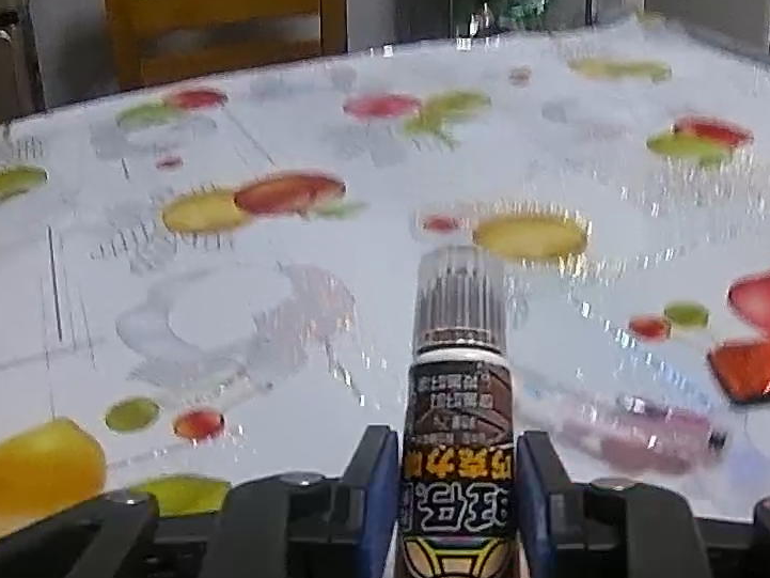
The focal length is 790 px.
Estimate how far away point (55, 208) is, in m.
0.420
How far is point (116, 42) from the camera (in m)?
1.196
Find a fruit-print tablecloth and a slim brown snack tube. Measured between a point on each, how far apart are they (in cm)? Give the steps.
Fruit-print tablecloth: at (224, 291), depth: about 33.8 cm
Slim brown snack tube: at (459, 355), depth: about 15.8 cm
Difference in the image plane: about 10.1 cm
Depth difference = 33.8 - 15.8 = 18.0 cm
Straight-line distance = sqrt(difference in the image plane^2 + depth difference^2) = sqrt(10.1^2 + 18.0^2) = 20.6 cm
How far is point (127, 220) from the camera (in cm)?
40.5
